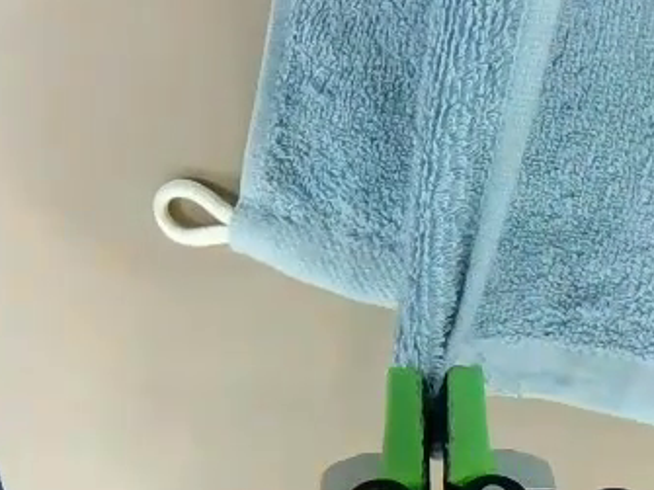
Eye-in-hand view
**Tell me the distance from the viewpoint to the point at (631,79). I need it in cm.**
It's about 16.3 centimetres away.

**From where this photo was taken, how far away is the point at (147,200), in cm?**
Depth: 23.3 centimetres.

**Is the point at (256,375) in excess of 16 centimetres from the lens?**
Yes

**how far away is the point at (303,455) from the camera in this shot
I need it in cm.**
It's roughly 25.3 centimetres from the lens.

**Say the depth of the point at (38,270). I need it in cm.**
26.4 centimetres.

